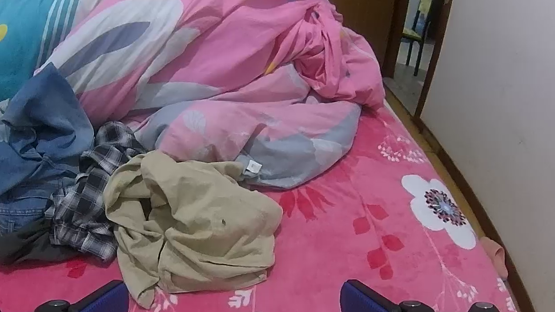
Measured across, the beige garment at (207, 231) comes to 30 centimetres.
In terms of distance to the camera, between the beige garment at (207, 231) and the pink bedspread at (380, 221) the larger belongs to the pink bedspread.
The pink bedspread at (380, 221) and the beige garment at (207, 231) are 40 centimetres apart.
